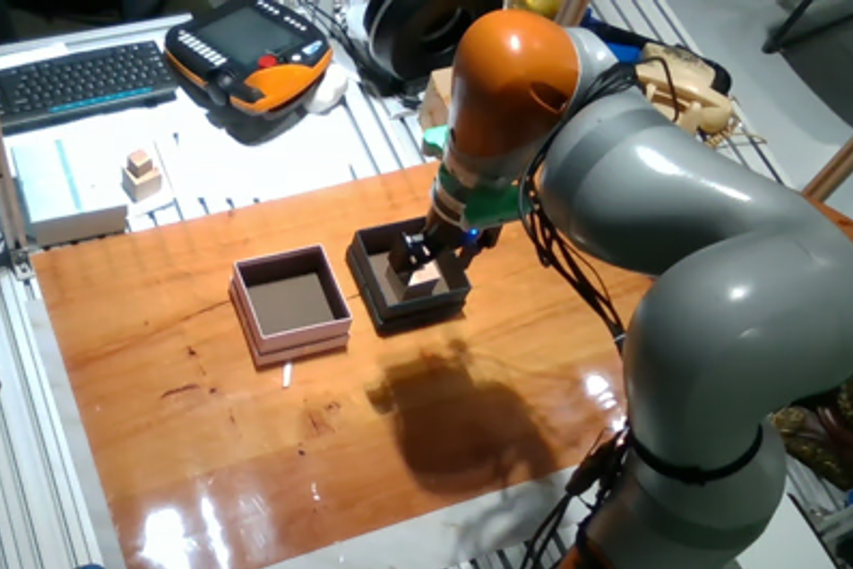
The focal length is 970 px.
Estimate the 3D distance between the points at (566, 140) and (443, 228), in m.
0.335
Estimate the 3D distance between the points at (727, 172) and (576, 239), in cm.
13.4
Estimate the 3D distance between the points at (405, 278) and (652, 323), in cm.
60.0
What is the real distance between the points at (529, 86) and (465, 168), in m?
0.148
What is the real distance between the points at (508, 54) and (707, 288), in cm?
35.5
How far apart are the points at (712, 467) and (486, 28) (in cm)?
47.8
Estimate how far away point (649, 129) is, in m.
0.838
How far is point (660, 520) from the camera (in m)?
0.867
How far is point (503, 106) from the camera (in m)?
0.972
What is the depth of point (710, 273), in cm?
72.1
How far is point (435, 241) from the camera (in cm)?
124.5
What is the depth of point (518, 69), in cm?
94.6
